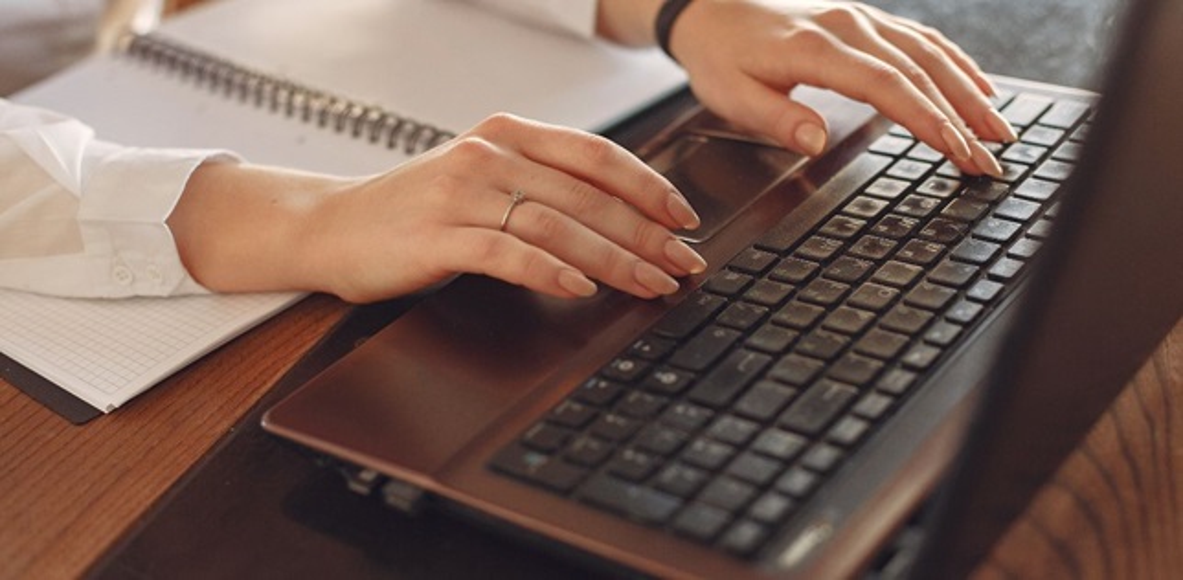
Of the two, the spot at [566, 415] and the spiral binding at [287, 96], the farther is the spiral binding at [287, 96].
Of the spot at [586, 478] and the spot at [667, 267], the camera is closer to the spot at [586, 478].
Going straight from the spiral binding at [287, 96] to the laptop keyboard at [805, 342] covers 0.434 m.
